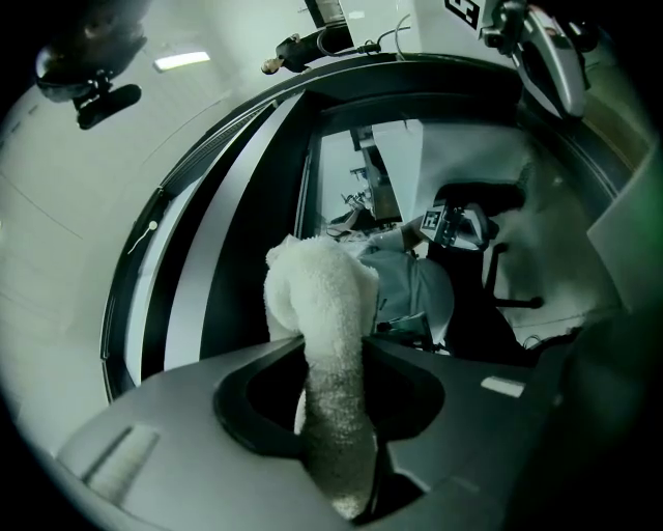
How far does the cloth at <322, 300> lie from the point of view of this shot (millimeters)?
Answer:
Close to 78 mm.
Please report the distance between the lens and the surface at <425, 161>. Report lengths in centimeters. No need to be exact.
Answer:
The depth is 51 cm.
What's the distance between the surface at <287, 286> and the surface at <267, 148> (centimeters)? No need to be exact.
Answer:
Around 17 cm.
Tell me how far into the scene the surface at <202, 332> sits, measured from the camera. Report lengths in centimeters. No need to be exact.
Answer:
The depth is 8 cm.
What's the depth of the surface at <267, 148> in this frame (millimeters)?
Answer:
It's roughly 156 mm from the lens.
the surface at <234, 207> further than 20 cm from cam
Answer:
no
